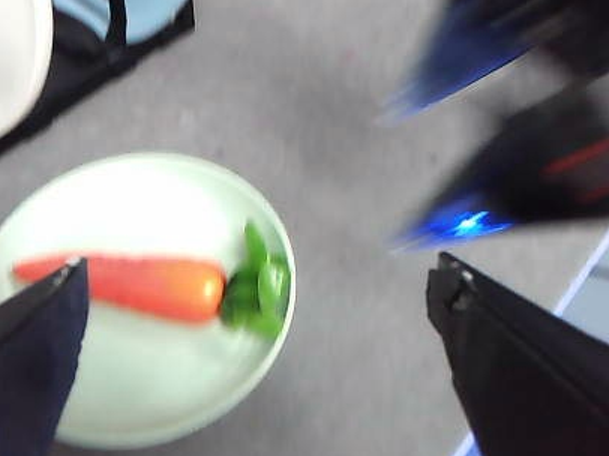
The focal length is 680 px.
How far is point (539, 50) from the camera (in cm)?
26.5
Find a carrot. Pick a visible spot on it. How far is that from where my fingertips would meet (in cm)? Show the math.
Where the fingertips would meet: at (261, 277), depth ~ 13.3 cm
Carrot: at (171, 288), depth ~ 41.7 cm
Forward = object depth - fingertip depth = 41.7 - 13.3 = 28.4 cm
Right of the fingertips ~ -5.5 cm
Down from the fingertips ~ 6.4 cm
Total distance = sqrt(forward**2 + right**2 + down**2) = sqrt(28.4**2 + (-5.5)**2 + 6.4**2) = 29.6 cm
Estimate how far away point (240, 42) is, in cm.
61.0
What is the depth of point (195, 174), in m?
0.49
